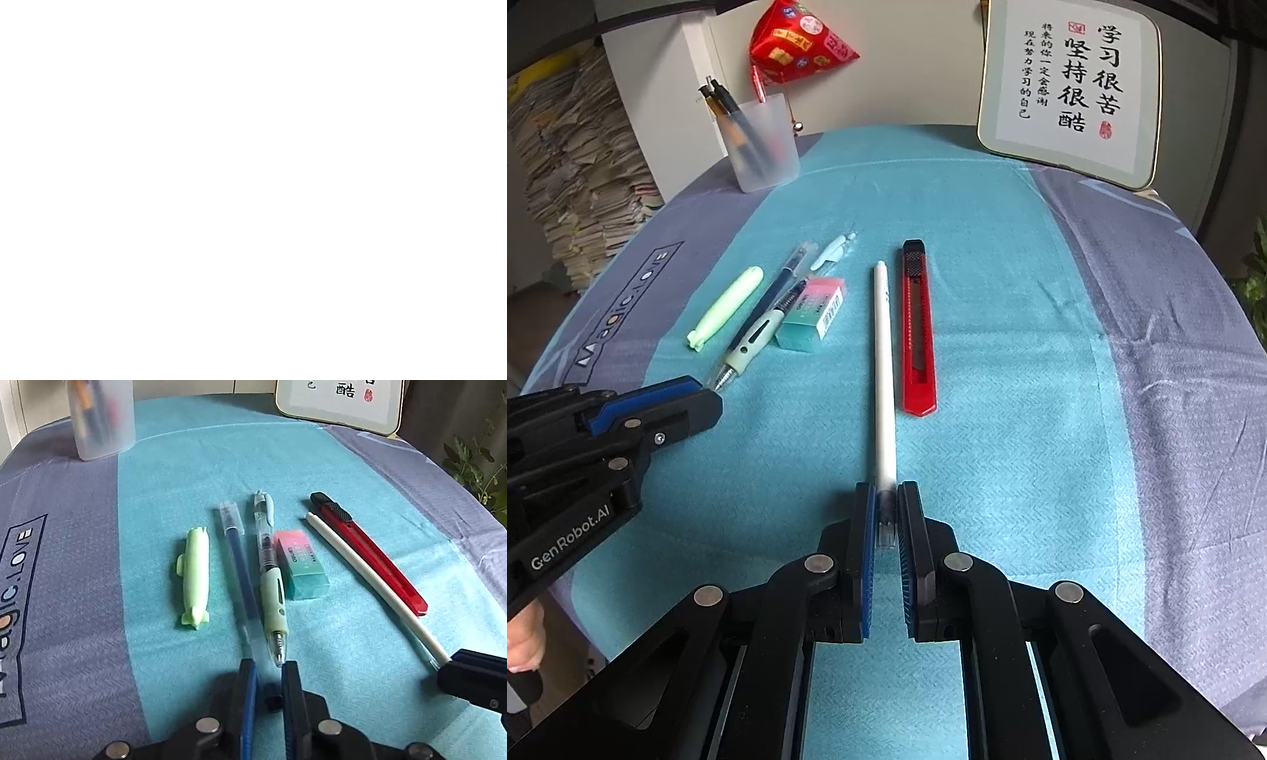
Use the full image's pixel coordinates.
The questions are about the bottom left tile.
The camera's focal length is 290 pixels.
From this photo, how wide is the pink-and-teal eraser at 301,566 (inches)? 0.8 in
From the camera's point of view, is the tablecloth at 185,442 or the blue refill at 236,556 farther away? the tablecloth
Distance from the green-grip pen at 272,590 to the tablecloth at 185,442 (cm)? 21.5 cm
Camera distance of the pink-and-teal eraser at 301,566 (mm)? 158 mm
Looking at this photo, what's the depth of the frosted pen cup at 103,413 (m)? 0.200 m
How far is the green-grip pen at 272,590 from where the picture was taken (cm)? 14.5 cm
